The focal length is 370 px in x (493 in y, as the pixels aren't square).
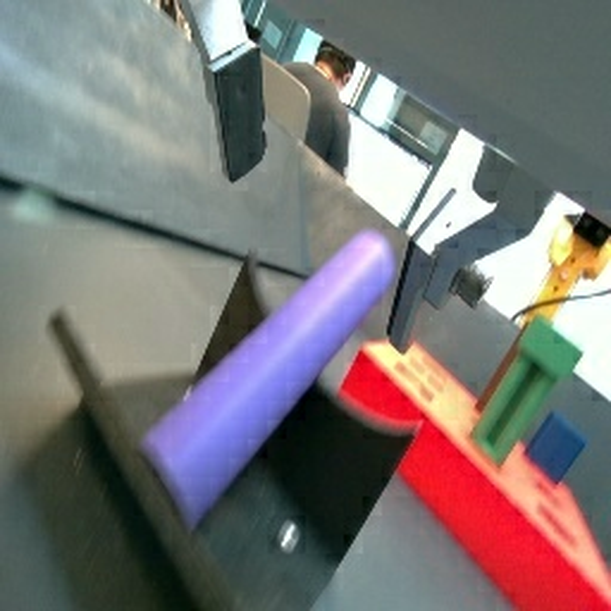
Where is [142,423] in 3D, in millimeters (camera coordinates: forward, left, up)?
(176, 74, -42)

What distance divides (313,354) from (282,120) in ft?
4.790

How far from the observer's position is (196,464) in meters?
0.131

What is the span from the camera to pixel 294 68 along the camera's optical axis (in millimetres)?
1839

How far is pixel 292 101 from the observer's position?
4.938ft

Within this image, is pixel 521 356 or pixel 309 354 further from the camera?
pixel 521 356

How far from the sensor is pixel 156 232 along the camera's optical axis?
0.384 meters

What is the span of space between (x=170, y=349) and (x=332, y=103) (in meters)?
1.718

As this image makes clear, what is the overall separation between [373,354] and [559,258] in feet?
1.336

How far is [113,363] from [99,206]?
0.534ft

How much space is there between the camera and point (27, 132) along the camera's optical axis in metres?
0.278

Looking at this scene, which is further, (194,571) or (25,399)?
(25,399)

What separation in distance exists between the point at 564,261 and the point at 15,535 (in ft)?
2.218

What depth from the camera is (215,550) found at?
0.496 feet

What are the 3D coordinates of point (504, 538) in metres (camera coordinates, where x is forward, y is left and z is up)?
(0.284, -0.159, -0.135)

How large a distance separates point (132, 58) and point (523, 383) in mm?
444

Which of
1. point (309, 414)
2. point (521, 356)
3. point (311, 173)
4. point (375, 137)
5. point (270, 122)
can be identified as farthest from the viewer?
point (375, 137)

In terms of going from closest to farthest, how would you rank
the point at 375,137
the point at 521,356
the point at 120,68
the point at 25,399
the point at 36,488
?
the point at 36,488
the point at 25,399
the point at 521,356
the point at 120,68
the point at 375,137

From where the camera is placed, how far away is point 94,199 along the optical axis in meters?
0.318

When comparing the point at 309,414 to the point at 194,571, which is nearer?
the point at 194,571

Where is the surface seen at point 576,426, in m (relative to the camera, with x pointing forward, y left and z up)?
(0.495, -0.373, -0.122)

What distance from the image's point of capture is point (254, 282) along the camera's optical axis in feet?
0.716

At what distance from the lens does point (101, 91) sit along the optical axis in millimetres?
342
